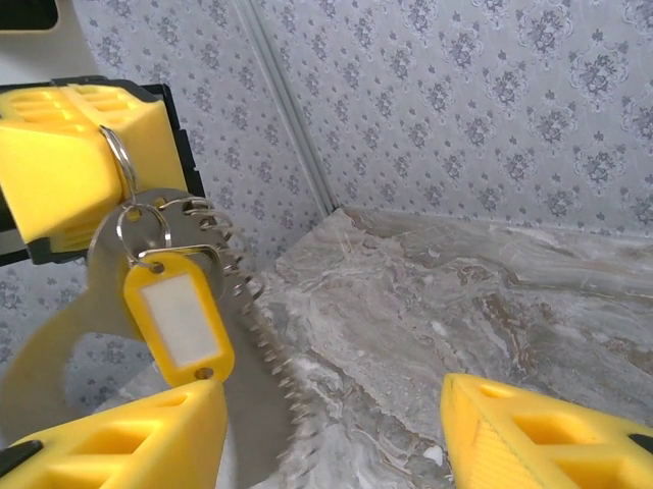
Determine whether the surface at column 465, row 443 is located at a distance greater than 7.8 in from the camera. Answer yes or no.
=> No
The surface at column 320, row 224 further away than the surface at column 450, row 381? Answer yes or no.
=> Yes
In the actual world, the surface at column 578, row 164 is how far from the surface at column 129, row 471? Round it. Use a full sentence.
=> The distance separating the surface at column 578, row 164 and the surface at column 129, row 471 is roughly 26 in.
